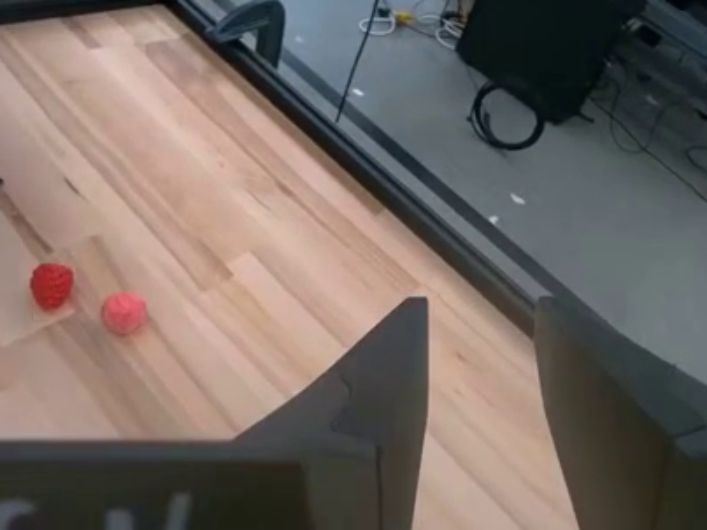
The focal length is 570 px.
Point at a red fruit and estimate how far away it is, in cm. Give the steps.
Position in the image: (51, 276)
Edges: (51, 264), (51, 309)
Size in pixels = 309 - 264 = 45 px
Real size ~ 2.8 cm
Depth = focal length * real size / size in pixels = 570 * 2.8 / 45 = 35.5 cm
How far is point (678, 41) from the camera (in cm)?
228.9
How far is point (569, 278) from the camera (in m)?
1.821
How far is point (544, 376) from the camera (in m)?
0.097
